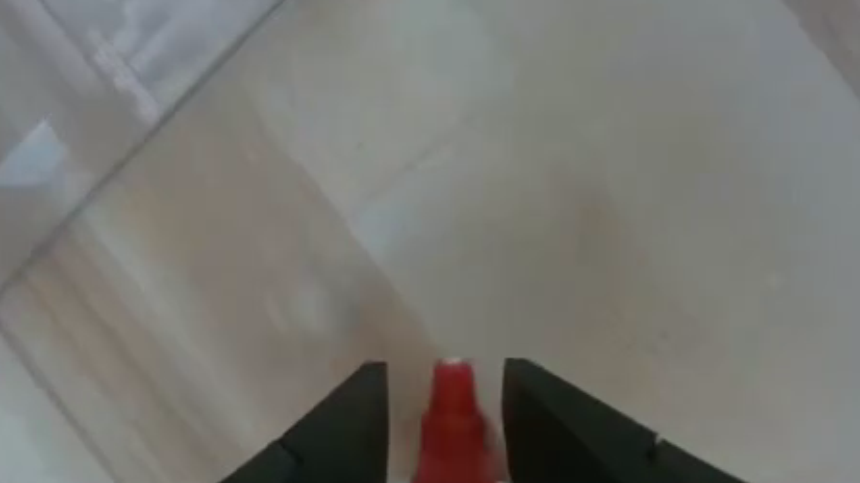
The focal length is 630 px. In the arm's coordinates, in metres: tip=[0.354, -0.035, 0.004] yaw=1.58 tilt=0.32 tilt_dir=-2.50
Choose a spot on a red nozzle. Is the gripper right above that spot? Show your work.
Red nozzle: at (453, 437)
Spot straight below the gripper: (459, 372)
Gap right in the image ≈ 0.000 m
Gap up in the image ≈ -0.011 m
Image right, in the arm's axes = (cos(yaw), sin(yaw)) = (cos(1.58), sin(1.58)) = (-0.009, 1.000)
Image up, in the arm's axes = (-sin(yaw), cos(yaw)) = (-1.000, -0.009)
Move = gap right · image right + gap up · image up = 0.000 · (-0.009, 1.000) + (-0.011) · (-1.000, -0.009) = (0.011, 0.000) m
Goal = tip + move = (0.354, -0.035) + (0.011, 0.000) = (0.365, -0.035) m
Length of the move = √(0.011² + 0.000²) = 0.011 m
Lined up (within 0.02 m)? 0.011 < 0.02, so yes
